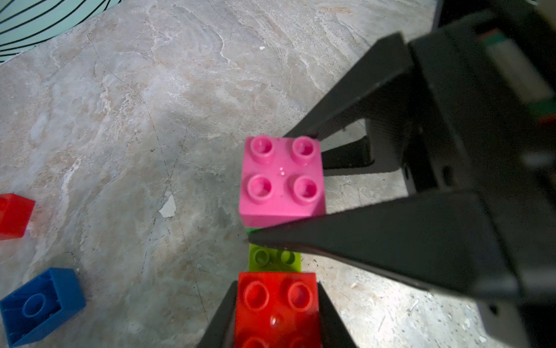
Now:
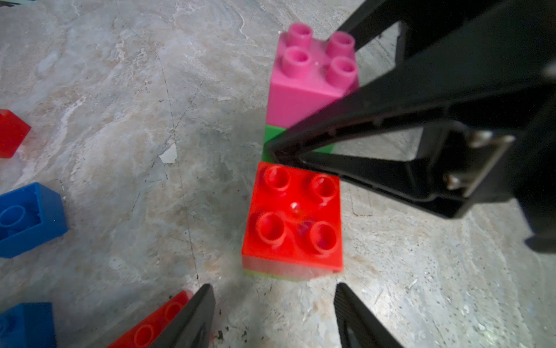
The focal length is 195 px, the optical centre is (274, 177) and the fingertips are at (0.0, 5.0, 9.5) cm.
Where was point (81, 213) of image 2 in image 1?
[95, 283]
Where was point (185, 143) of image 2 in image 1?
[182, 193]
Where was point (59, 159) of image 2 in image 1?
[67, 231]
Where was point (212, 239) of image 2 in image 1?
[219, 290]
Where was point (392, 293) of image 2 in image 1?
[395, 318]
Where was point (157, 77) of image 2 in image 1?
[146, 124]
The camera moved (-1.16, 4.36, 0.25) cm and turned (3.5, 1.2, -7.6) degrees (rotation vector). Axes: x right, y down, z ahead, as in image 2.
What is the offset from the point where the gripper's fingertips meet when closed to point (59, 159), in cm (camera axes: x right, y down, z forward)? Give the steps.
Same point in image 1: (67, 231)
Lens distortion: small, but non-square pixels can throw off triangulation
Estimated depth ≈ 16.3 cm
Right of the camera = (x - centre x) × depth / focal length = (59 - 274) × 16.3 / 195 = -18.0 cm
Down from the camera = (y - centre y) × depth / focal length = (159 - 177) × 16.3 / 195 = -1.5 cm
Offset = (right, down, depth) - fingertips = (-18.0, -1.5, 16.3) - (0.0, 5.0, 9.5) = (-18.0, -6.5, 6.8) cm
Between the fingers? no
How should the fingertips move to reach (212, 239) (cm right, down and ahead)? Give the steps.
Same point in image 1: (219, 290)
Lens distortion: small
Corrected for the turn = (219, 290) rotated by (-3.5, -1.2, 7.6) degrees = (196, 298)
Shift in y = 298 - 239 = 59 px
Pixels from centre = 298 - 177 = 121 px
Depth = (focal length × move down - pixels from centre × move ahead) / shift = (195 × 4.36 - 121 × 0.25) / 59 = (850.2 - 30.25) / 59 = 819.95 / 59 = 13.9 cm
Right of the camera ≈ -4.4 cm
Down from the camera ≈ 4.2 cm
Offset = (right, down, depth) - fingertips = (-4.4, 4.2, 13.9) - (0.0, 5.0, 9.5) = (-4.4, -0.8, 4.4) cm
Between the fingers? no
